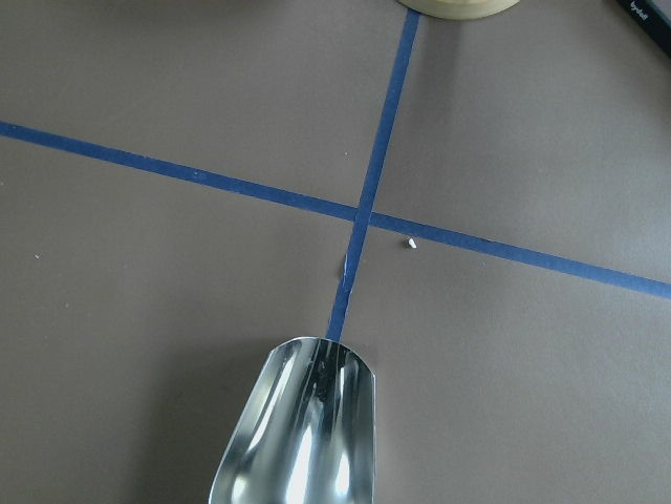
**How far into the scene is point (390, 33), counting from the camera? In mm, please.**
355 millimeters.

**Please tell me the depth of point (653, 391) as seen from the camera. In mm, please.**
330 millimeters.

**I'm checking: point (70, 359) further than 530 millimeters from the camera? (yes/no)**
No.

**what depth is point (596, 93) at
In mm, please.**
351 millimeters.

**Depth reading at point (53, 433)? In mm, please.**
326 millimeters.

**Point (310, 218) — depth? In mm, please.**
342 millimeters.

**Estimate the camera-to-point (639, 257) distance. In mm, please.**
339 millimeters.

